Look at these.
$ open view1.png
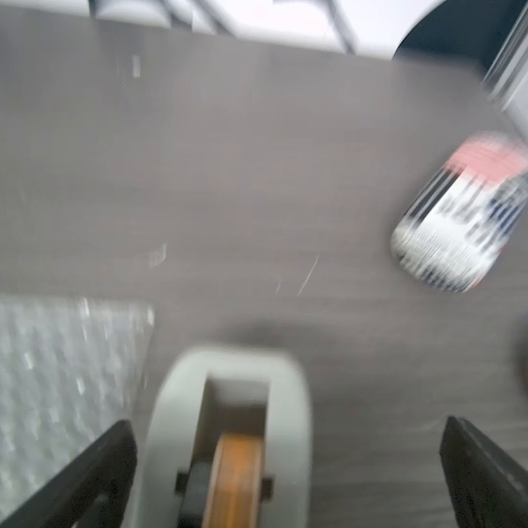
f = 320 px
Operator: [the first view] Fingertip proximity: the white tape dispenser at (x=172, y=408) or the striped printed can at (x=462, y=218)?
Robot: white tape dispenser
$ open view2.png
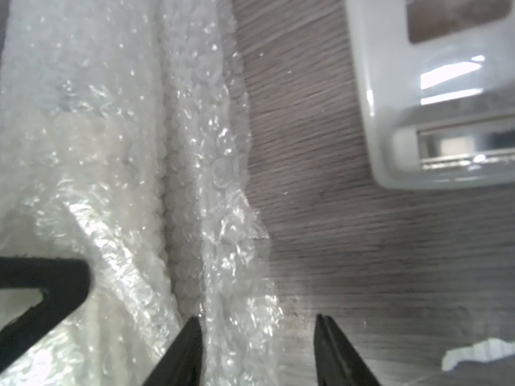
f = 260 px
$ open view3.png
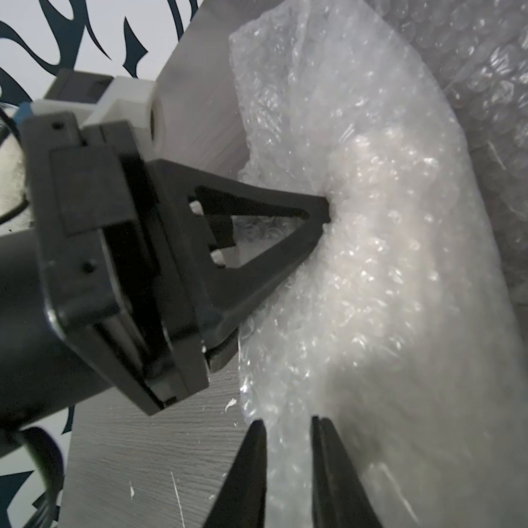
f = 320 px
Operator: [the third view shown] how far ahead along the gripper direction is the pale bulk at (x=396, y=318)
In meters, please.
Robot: 0.019
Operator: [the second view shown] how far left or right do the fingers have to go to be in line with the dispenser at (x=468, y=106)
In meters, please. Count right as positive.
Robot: +0.054
